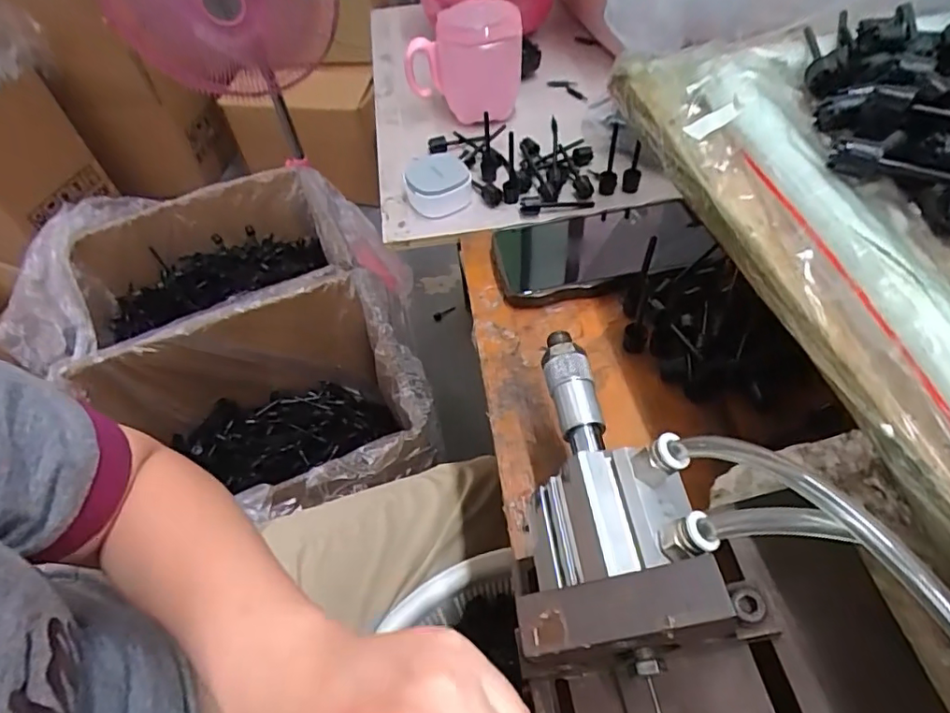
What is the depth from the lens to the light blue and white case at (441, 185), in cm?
48.1
